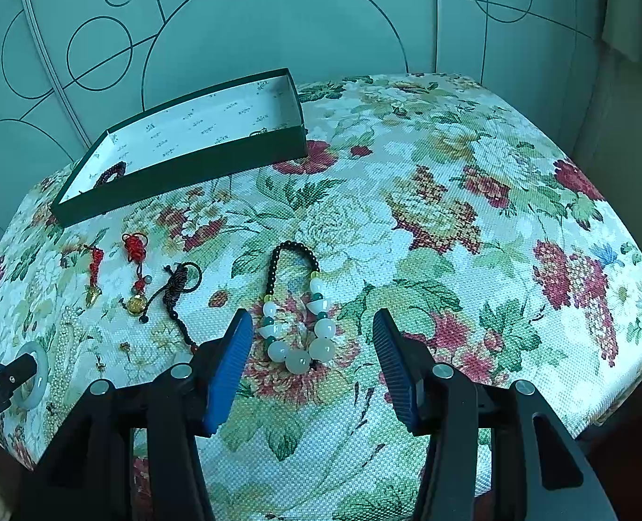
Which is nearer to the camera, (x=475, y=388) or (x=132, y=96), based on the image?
(x=475, y=388)

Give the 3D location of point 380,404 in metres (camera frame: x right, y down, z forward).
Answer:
(0.031, 0.074, 0.134)

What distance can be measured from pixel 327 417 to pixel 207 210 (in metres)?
0.191

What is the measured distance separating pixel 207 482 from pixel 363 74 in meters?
0.568

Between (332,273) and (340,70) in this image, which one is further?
(340,70)

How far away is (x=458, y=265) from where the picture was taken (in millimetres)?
176

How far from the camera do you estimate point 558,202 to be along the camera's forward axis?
0.659 feet

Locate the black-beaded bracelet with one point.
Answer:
[297,312]

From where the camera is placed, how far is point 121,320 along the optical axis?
17.8 centimetres

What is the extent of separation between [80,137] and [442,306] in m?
0.675

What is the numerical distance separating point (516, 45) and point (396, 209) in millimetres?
612

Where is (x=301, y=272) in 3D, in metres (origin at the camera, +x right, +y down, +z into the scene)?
(-0.012, 0.008, 0.187)

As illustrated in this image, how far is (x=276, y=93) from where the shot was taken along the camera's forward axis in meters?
0.375

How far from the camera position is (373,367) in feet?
0.479

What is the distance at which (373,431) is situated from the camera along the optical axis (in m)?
0.125

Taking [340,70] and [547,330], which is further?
[340,70]

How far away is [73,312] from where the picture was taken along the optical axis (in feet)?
0.597

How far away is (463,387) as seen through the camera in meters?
0.069
